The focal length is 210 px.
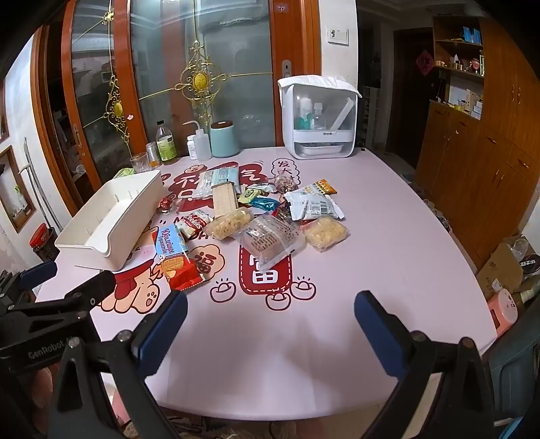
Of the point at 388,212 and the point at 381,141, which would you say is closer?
the point at 388,212

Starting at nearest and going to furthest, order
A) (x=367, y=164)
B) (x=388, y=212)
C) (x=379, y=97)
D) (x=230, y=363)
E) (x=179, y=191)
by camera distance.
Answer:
1. (x=230, y=363)
2. (x=388, y=212)
3. (x=179, y=191)
4. (x=367, y=164)
5. (x=379, y=97)

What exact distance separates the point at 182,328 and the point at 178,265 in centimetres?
10.3

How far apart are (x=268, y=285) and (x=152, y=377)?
245 millimetres

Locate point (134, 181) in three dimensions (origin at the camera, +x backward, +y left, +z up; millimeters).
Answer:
(-537, 433, 162)

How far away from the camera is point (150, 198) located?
1.547ft

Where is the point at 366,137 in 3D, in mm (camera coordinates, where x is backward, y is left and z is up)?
(-2744, -1493, 1495)

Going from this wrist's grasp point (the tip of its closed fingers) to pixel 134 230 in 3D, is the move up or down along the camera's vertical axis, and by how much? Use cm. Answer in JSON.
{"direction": "up", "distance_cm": 4.1}

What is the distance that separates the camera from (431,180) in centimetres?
158.8

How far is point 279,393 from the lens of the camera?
20.5cm

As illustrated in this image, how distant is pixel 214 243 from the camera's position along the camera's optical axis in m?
0.411

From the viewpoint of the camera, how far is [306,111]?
1.972 ft

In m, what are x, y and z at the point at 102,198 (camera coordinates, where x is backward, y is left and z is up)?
(-0.503, 0.552, 0.111)

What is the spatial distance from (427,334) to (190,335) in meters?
0.375

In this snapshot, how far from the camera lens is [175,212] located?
0.505 meters

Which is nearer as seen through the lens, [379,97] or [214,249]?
[214,249]

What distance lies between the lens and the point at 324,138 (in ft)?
2.093

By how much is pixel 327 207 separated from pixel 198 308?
32.1cm

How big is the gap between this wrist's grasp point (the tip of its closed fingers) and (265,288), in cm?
20.8

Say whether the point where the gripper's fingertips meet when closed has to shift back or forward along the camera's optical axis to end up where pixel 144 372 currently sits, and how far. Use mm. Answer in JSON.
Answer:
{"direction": "back", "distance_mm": 72}

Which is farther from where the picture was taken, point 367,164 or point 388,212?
point 367,164

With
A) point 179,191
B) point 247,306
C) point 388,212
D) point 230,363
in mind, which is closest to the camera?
point 230,363

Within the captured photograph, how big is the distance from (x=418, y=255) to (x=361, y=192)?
0.247 meters

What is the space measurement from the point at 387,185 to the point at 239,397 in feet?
2.138

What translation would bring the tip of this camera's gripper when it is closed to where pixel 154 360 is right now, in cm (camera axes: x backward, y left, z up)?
(6.4, 5.1, -1.9)

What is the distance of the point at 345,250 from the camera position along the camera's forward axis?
14.97 inches

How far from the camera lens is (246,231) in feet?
1.248
